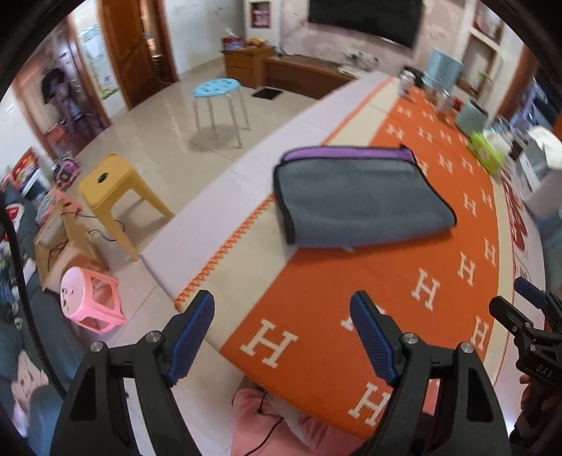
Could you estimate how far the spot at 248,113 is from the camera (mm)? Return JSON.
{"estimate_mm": 1736}
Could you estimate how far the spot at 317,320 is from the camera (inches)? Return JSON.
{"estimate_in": 9.3}
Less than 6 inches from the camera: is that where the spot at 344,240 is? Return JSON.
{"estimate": false}
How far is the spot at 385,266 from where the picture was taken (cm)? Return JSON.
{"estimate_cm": 26.8}
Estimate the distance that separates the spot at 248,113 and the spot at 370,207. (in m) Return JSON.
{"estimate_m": 1.859}
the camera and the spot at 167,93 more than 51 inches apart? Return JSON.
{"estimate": true}
